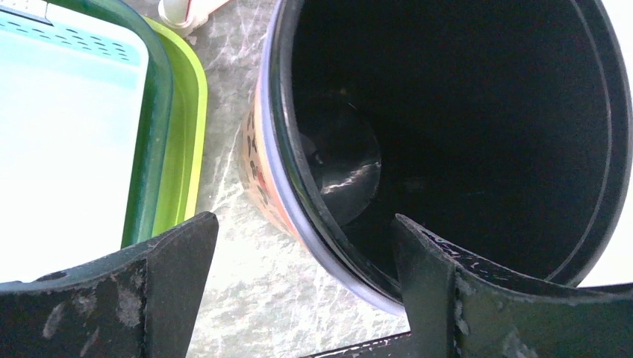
How far does the hand have to reach forward to get level with the bucket at (440,113)? Measure in centimetres. Roughly is fine. 17
Looking at the image, is the bucket at (440,113) situated on the gripper's left or right? right
